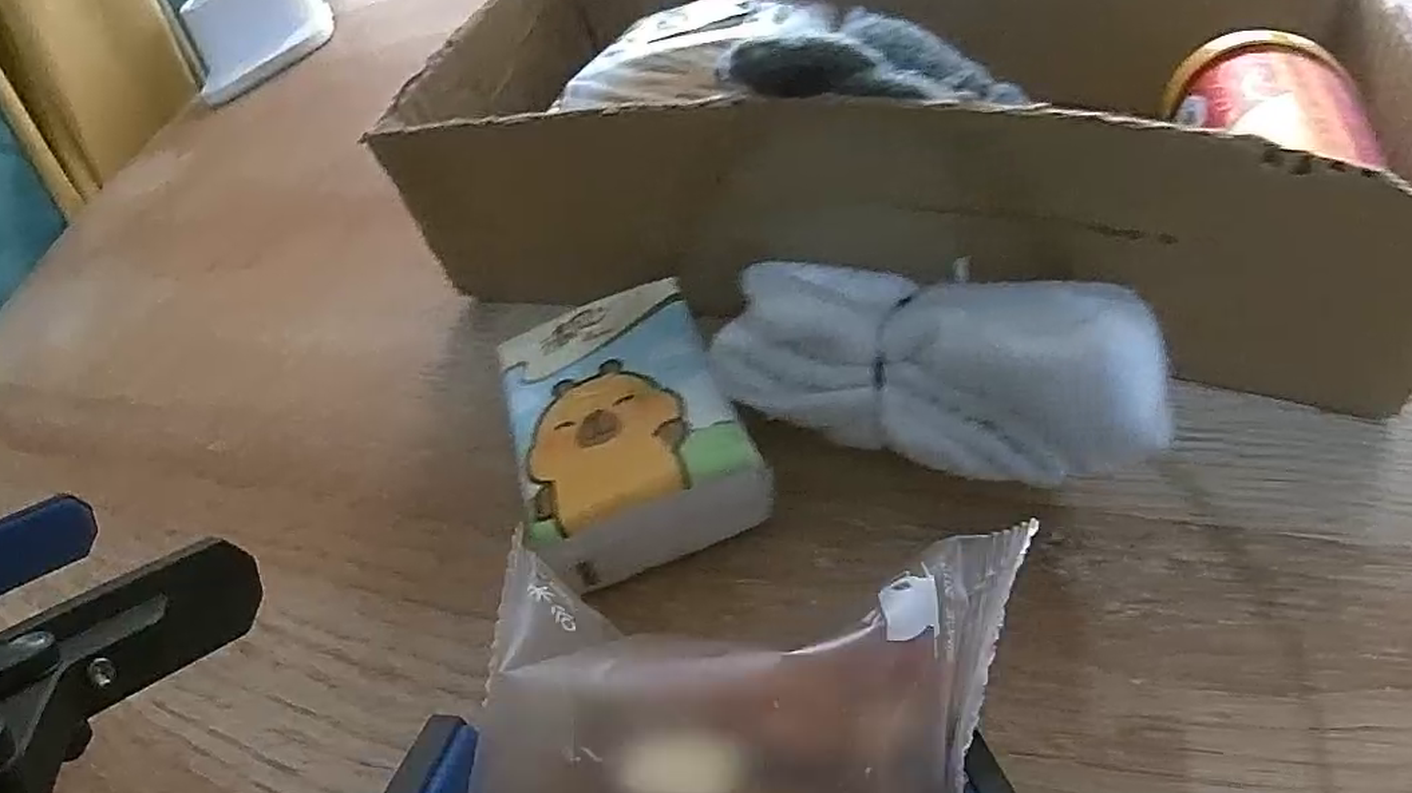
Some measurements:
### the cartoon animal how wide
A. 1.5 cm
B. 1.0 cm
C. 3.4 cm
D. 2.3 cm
C

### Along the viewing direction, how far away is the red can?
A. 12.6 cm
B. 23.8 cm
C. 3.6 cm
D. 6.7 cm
A

